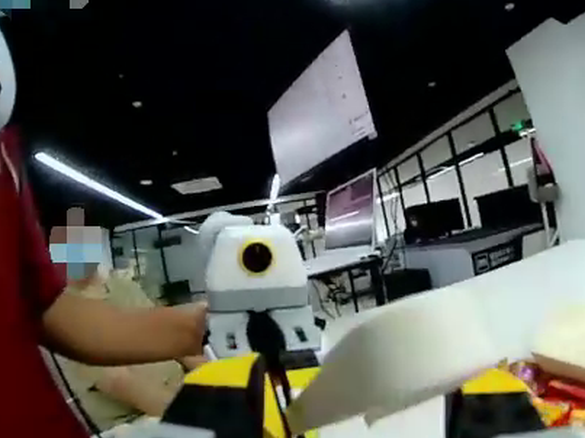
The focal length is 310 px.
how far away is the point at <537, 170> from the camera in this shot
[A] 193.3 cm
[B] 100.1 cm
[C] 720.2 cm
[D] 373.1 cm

[A] 193.3 cm

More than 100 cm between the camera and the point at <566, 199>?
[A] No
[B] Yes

[B] Yes

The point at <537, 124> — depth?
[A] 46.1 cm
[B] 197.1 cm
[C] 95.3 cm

[B] 197.1 cm

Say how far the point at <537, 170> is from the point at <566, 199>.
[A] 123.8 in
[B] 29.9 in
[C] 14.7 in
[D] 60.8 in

[C] 14.7 in

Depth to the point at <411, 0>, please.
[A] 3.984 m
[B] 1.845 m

[B] 1.845 m

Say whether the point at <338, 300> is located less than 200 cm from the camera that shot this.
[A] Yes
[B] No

[B] No

